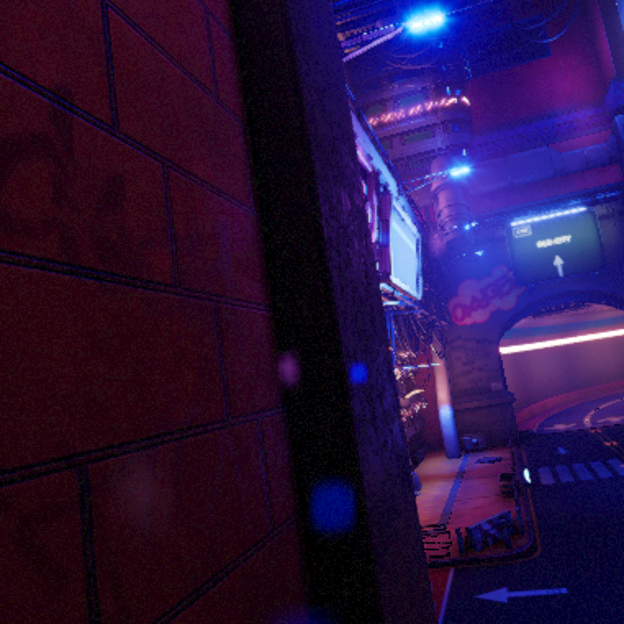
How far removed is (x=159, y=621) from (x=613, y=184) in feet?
170

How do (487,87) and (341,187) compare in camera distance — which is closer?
(341,187)

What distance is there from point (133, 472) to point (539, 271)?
151 feet

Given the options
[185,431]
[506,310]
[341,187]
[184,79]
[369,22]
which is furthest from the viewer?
[506,310]

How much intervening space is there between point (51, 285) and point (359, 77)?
66202 mm

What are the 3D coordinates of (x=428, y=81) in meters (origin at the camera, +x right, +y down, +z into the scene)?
(13.51, -26.50, 57.99)

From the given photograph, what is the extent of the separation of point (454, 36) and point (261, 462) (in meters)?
68.3

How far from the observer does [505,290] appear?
4442cm

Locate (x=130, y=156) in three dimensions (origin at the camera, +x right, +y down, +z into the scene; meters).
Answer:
(-0.60, -0.53, 1.85)

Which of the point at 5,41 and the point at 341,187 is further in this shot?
the point at 341,187

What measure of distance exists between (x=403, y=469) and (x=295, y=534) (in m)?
1.15

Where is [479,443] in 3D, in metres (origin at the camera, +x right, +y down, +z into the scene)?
(13.95, 10.75, 42.19)

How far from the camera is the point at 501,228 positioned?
146 ft

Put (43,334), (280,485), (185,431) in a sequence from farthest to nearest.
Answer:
1. (280,485)
2. (185,431)
3. (43,334)

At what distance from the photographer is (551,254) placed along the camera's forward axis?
42667 millimetres

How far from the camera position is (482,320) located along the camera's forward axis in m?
44.9

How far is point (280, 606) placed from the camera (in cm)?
224

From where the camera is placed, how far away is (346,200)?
10.9 feet

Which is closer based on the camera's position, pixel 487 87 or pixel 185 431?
pixel 185 431

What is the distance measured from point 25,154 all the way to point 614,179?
170 ft

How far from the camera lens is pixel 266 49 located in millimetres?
2866

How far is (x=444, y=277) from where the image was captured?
41.5 metres

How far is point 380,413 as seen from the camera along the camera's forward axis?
10.2ft
